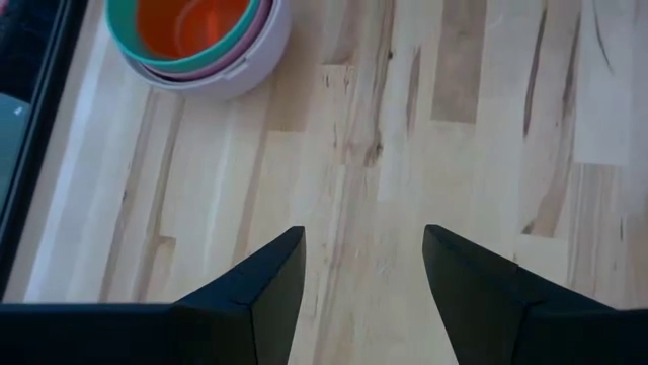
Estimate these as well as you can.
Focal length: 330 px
**what's the side-to-side gap from the fingers to the round pale grey plastic bowl located at (230, 82)
Tell me briefly.**
Just about 10 cm to the left.

**left or right to line up w/ the pink bowl located at (183, 76)? Tell me briefly.**
My answer: left.

**In the end effector's frame, what's the up/down move from the current aim to the pink bowl located at (183, 76)? Tell me briefly.**
It's 5 cm up.

**Estimate how much forward motion is left before the fingertips draw level with the round pale grey plastic bowl located at (230, 82). Tell me briefly.**
Around 22 cm to go.

**Operator here: in the gripper camera, should I jog up or down to aim at the round pale grey plastic bowl located at (230, 82)? Use a full sentence.**
Shift up, then it points at the round pale grey plastic bowl located at (230, 82).

